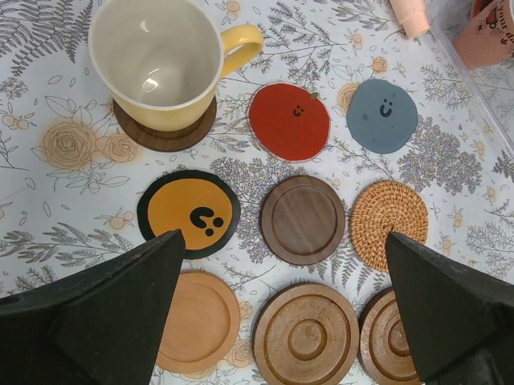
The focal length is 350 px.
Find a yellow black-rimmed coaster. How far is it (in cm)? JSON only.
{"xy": [188, 202], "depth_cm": 31.8}
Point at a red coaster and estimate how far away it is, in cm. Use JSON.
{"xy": [287, 111], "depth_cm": 35.2}
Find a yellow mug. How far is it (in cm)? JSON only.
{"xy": [157, 46], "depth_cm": 28.4}
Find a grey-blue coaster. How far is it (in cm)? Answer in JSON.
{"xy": [382, 118], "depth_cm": 38.6}
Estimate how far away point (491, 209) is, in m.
0.426
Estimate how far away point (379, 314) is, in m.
0.363
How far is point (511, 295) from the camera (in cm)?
7.9
